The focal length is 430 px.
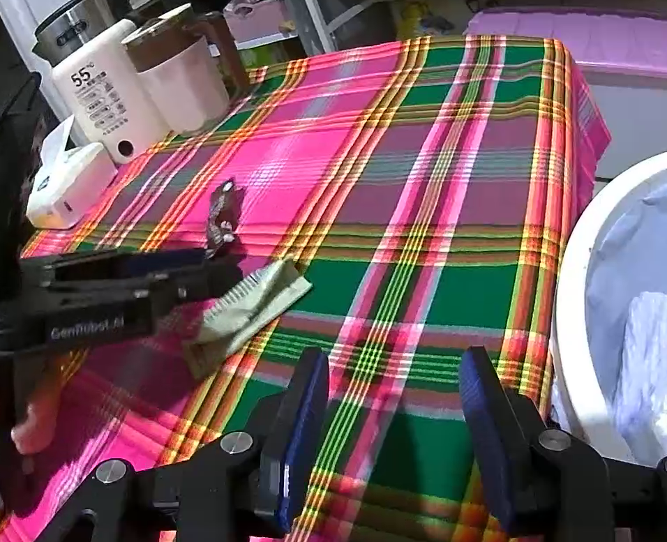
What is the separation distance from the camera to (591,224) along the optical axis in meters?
0.177

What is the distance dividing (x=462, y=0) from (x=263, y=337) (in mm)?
1200

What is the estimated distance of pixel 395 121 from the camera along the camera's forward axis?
311 millimetres

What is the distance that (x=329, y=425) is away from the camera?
6.80 inches

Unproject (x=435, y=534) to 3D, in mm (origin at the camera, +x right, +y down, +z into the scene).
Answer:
(33, 93, 127)

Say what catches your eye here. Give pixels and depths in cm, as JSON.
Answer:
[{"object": "purple-lidded box", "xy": [589, 51], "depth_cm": 64.7}, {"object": "tissue box", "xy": [65, 183], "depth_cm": 40.5}, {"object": "white bin", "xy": [575, 273], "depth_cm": 16.4}, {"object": "white kettle", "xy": [101, 98], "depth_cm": 42.5}]

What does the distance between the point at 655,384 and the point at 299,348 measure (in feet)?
0.609

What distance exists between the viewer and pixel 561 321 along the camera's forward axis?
0.153m

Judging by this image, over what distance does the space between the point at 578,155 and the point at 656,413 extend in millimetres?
184

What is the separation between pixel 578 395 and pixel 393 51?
37.8cm

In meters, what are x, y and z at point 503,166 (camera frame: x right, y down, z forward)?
(0.100, -0.062, 0.235)

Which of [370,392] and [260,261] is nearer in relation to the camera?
[370,392]

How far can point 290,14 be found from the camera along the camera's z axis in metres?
0.925

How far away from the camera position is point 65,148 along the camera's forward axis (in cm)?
41.4

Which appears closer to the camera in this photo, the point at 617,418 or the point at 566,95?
the point at 617,418

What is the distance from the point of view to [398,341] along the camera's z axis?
0.614ft

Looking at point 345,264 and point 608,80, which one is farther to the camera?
point 608,80

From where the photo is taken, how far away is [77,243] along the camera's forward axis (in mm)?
387
